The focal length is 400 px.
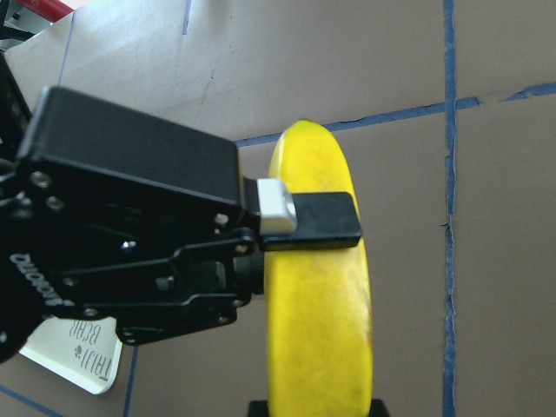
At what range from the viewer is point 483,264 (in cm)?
32.5

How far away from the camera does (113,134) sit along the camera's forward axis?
0.119 meters

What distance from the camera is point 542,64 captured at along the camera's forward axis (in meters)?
0.332

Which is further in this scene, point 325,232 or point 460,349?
point 460,349

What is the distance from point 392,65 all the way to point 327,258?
33.8 cm

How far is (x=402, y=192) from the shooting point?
37.7cm

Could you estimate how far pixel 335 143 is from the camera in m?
0.163

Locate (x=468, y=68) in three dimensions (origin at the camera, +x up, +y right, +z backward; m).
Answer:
(0.127, 0.174, -0.367)

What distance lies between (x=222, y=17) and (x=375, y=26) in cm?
25.8

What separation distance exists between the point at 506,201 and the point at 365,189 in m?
0.124

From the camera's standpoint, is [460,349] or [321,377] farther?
[460,349]

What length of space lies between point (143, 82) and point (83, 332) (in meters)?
0.411

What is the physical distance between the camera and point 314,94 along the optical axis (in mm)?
463

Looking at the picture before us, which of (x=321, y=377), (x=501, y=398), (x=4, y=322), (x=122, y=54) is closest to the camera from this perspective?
(x=321, y=377)

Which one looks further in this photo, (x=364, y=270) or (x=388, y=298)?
(x=388, y=298)

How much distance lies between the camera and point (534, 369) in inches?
11.44

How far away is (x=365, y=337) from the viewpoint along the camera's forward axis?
0.405 feet

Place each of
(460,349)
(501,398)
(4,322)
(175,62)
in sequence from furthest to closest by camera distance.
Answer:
(175,62) > (460,349) > (501,398) > (4,322)

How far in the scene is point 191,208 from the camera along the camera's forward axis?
122mm

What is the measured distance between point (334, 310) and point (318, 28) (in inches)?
17.09

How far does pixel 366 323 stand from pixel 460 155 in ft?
0.908

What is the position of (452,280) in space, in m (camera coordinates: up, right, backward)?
(-0.061, 0.145, -0.336)

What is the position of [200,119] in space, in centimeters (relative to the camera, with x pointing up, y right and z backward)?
(12.4, -11.2, -56.9)
